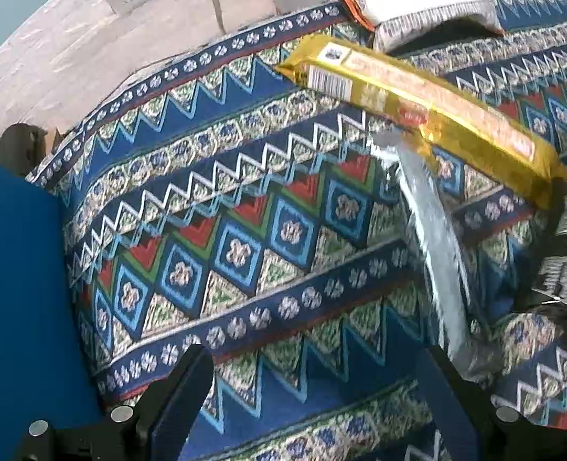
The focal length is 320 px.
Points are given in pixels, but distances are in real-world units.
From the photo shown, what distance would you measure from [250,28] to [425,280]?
23.6 cm

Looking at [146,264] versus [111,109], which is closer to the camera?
[146,264]

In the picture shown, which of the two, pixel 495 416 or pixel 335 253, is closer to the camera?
pixel 495 416

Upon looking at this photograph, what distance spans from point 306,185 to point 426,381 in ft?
0.453

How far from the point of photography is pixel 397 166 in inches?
6.98

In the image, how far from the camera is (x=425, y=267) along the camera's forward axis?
151 millimetres

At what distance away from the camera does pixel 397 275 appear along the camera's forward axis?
0.175m

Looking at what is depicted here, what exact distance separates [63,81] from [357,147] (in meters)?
0.855

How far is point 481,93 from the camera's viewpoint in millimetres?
205

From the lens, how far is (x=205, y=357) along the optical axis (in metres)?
0.103

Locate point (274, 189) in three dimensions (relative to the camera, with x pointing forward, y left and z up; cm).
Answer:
(20.2, 0.6, 2.6)

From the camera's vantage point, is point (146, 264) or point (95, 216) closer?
point (146, 264)

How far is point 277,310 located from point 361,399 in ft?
0.223

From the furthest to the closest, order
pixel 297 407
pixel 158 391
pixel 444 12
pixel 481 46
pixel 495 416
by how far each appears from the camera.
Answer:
pixel 481 46 > pixel 444 12 > pixel 297 407 > pixel 158 391 > pixel 495 416

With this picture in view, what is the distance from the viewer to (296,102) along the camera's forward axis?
0.221m

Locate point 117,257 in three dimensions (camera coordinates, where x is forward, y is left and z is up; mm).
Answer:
(189, 108, -15)

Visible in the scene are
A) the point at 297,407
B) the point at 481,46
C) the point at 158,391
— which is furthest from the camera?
the point at 481,46

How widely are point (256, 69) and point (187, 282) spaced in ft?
0.548

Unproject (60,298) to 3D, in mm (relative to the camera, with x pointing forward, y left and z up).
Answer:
(199, 172, -46)

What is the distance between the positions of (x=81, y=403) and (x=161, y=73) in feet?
0.846

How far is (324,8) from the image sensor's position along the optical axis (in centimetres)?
22.9

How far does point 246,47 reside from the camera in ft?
0.762

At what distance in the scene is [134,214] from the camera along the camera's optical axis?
19.9 cm
